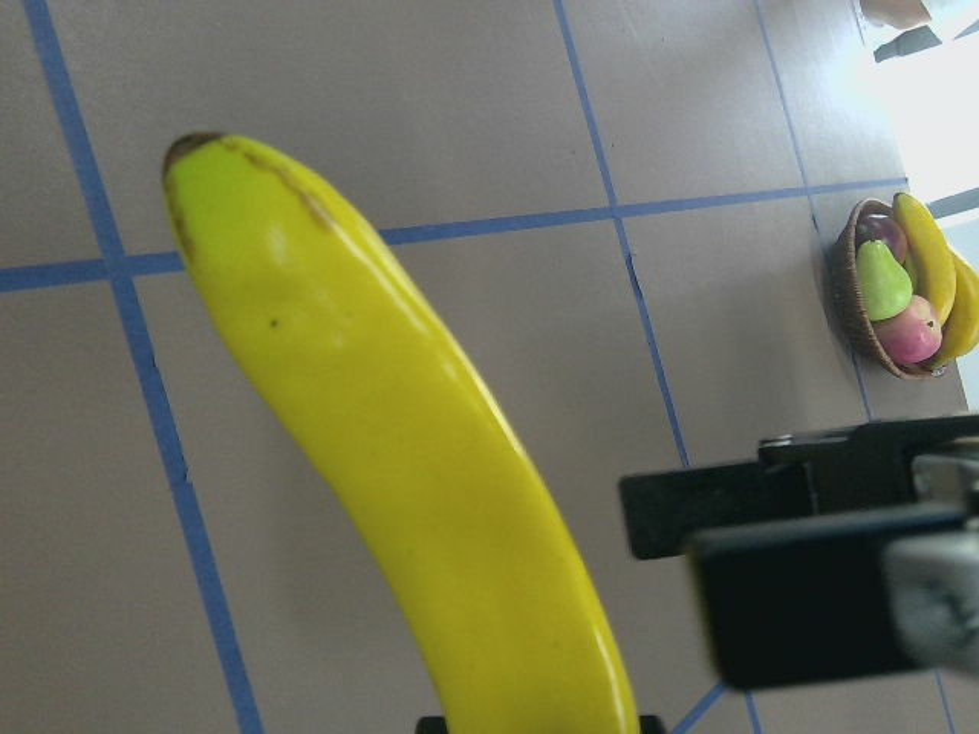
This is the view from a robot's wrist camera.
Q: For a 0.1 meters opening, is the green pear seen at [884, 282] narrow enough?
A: yep
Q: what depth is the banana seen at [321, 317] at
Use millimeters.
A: 120 millimeters
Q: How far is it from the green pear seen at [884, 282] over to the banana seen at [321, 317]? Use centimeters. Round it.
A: 84 centimeters
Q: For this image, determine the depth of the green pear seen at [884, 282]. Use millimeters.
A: 808 millimeters
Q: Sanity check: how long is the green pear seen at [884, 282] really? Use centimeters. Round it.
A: 9 centimeters
